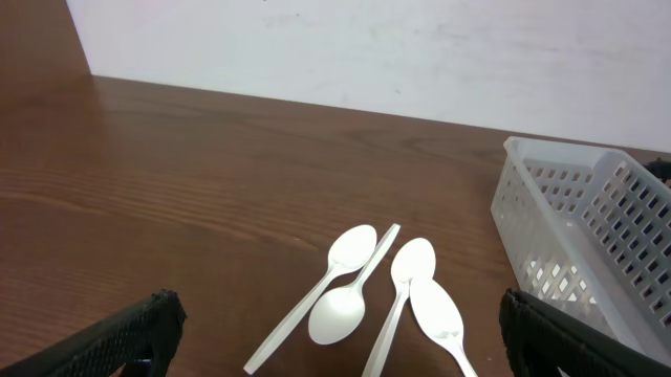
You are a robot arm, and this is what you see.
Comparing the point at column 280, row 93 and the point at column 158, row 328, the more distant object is the point at column 280, row 93.
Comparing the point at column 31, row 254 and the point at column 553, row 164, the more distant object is the point at column 553, row 164.
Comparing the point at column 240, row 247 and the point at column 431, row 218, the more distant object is the point at column 431, row 218.
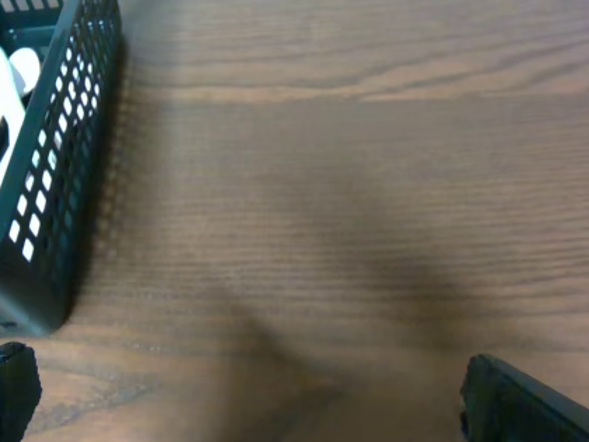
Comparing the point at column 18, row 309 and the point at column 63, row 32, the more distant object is the point at column 63, row 32.
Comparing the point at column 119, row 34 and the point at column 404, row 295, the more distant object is the point at column 119, row 34.
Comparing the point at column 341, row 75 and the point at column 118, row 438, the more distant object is the point at column 341, row 75.
